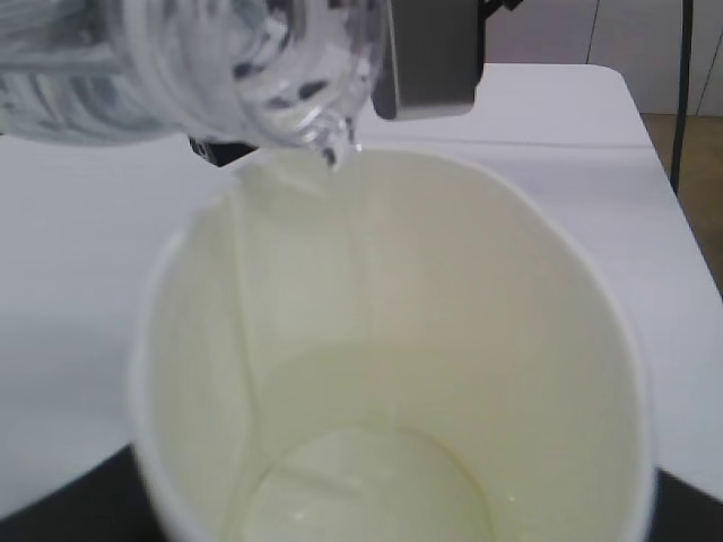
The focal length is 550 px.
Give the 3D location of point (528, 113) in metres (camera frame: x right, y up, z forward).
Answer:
(0.127, 0.107, 0.427)

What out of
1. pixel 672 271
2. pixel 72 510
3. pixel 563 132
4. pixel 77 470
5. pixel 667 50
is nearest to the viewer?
pixel 72 510

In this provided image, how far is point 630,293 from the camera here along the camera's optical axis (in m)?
0.27

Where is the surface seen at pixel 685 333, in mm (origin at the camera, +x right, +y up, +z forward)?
(142, -36, 246)

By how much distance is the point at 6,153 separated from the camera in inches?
17.00

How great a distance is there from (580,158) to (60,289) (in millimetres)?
323

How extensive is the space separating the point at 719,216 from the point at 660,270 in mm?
1346

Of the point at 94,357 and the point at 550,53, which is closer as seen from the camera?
the point at 94,357

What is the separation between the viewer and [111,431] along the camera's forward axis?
22.2 centimetres

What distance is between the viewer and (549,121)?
41.5 centimetres

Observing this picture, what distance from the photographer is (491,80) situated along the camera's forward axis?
0.48 meters

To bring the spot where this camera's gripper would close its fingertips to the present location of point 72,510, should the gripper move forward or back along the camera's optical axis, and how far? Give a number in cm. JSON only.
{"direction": "back", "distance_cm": 5.4}

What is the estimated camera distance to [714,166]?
1573mm

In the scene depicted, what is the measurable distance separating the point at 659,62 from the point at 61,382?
1840 millimetres

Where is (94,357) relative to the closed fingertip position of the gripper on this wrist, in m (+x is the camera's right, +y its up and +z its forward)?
(-0.124, -0.016, 0.135)

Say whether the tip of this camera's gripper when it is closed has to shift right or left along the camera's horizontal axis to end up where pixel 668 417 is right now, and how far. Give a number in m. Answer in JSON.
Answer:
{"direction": "right", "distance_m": 0.115}

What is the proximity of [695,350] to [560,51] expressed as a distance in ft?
5.33

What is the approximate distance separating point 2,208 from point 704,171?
169.4 cm

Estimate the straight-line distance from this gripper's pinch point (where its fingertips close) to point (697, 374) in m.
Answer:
0.17

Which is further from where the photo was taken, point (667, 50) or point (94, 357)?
point (667, 50)

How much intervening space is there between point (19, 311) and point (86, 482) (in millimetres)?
250

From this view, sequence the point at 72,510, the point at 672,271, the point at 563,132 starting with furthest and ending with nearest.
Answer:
the point at 563,132
the point at 672,271
the point at 72,510

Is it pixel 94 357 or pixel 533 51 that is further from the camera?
pixel 533 51

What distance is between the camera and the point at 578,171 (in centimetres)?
35.8

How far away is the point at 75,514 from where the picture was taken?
66mm

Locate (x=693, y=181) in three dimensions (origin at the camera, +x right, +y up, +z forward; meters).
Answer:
(0.898, 0.194, 1.521)

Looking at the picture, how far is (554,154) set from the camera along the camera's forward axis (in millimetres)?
376
